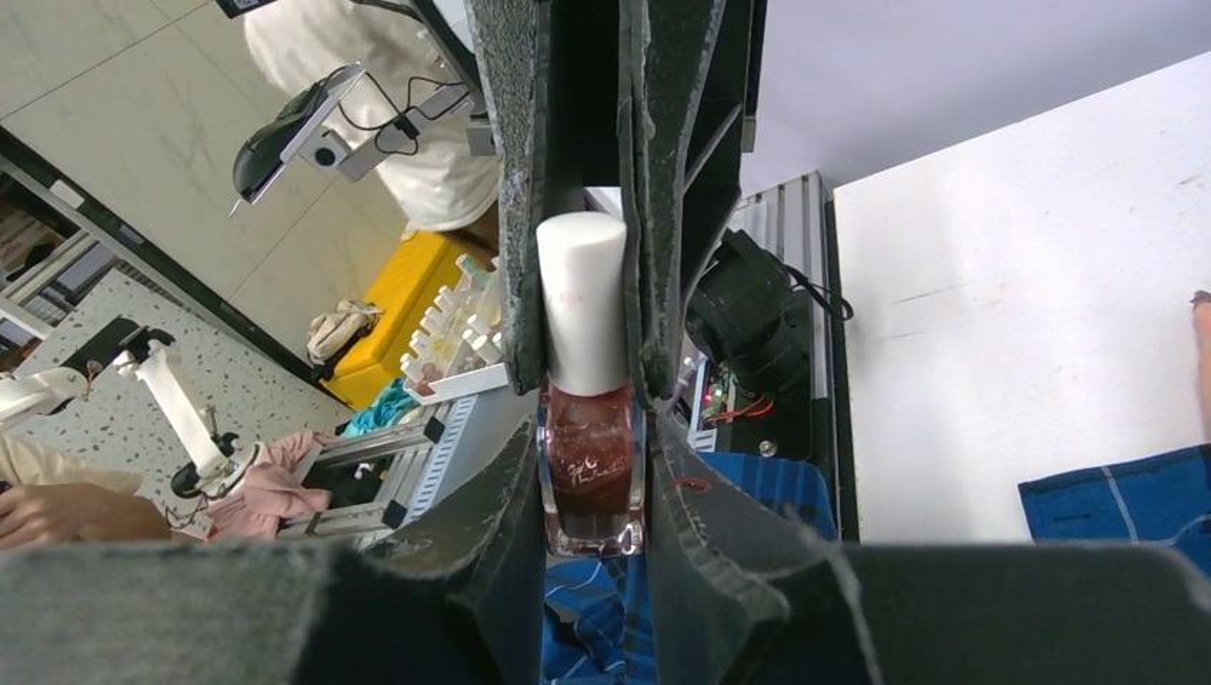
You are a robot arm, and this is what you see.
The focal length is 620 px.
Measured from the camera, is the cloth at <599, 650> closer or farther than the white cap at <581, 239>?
farther

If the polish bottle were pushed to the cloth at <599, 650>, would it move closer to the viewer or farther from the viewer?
farther

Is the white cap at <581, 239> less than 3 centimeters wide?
Yep

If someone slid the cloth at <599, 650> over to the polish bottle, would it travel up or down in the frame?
up

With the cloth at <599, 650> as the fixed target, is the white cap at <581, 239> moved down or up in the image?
down

